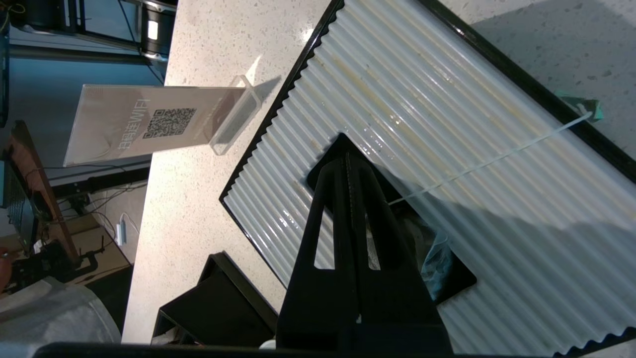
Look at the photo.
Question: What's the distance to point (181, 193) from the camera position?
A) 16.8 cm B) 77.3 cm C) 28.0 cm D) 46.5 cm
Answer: D)

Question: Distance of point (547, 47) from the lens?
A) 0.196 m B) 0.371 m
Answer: A)

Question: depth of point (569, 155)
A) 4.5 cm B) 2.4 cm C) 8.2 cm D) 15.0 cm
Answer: C)

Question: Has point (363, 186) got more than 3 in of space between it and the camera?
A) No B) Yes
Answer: B)

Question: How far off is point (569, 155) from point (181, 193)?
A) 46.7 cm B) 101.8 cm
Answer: A)

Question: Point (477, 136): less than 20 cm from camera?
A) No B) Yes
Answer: B)

